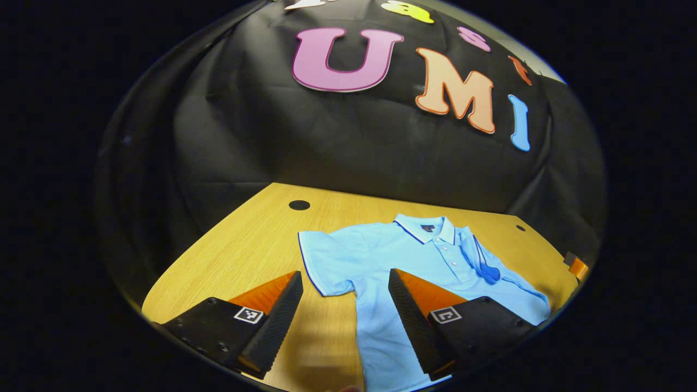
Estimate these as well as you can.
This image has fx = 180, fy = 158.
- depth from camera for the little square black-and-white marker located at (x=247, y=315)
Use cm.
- 5.7 centimetres
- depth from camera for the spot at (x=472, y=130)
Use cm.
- 40.9 centimetres
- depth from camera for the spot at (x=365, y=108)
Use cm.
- 40.6 centimetres
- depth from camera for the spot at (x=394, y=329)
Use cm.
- 13.8 centimetres
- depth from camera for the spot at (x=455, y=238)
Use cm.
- 34.3 centimetres
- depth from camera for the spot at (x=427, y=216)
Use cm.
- 45.0 centimetres
